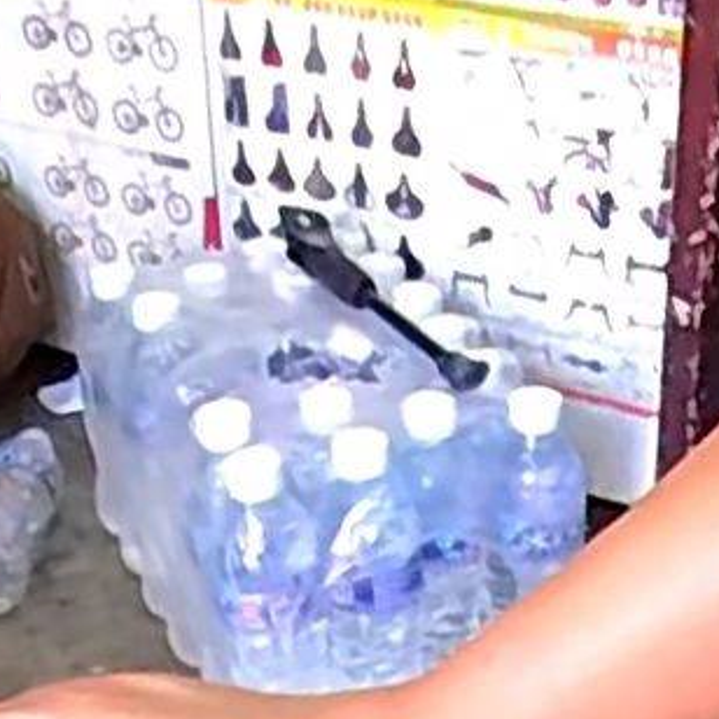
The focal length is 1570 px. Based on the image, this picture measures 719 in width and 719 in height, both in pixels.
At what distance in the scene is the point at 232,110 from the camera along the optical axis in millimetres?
1255

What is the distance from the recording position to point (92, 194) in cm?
137.9

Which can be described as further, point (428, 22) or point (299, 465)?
point (428, 22)

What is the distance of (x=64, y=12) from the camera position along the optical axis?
1.304 metres

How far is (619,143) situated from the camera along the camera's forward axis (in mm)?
1077

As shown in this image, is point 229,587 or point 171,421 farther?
point 171,421

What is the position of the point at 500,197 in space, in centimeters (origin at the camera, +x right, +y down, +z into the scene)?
(10.3, -11.8, 114.4)

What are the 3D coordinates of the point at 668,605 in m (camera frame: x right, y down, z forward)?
(0.071, 0.056, 0.353)

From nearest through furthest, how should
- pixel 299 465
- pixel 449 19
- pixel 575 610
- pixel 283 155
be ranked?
pixel 575 610 → pixel 299 465 → pixel 449 19 → pixel 283 155

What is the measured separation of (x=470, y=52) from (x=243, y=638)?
45.3cm

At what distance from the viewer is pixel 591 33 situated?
1.065 m

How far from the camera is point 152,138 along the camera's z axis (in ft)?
4.319

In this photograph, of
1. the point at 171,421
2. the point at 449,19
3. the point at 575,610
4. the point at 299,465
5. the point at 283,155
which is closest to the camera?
the point at 575,610

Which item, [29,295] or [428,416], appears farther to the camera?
[29,295]

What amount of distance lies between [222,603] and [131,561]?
0.911 feet

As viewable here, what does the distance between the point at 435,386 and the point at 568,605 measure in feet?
2.026

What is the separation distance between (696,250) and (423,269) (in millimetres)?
268

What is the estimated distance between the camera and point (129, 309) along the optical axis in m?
1.095

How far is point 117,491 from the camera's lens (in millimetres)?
1179

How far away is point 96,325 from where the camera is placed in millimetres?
1156

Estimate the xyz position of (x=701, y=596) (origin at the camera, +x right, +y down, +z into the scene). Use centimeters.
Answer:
(7.8, 5.4, 35.1)

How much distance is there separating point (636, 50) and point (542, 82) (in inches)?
3.14

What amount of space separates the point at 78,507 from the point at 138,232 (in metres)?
0.249
